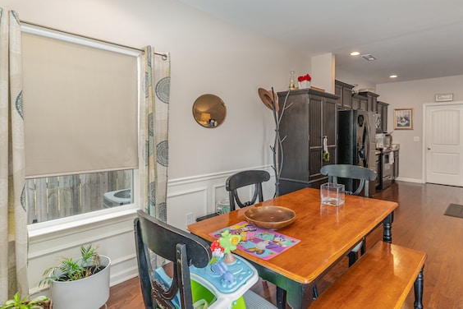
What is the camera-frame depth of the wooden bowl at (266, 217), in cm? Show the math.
Edges: (244, 216), (295, 218)
Actual size parallel to the image plane ≈ 33.6 cm
Size in the image = √((295 - 244)² + (218 - 216)²) = 51 px
Focal length ≈ 260 px
Distance from the camera = focal length × actual size / size in the image = 260 × 33.6 / 51 = 171.3 cm
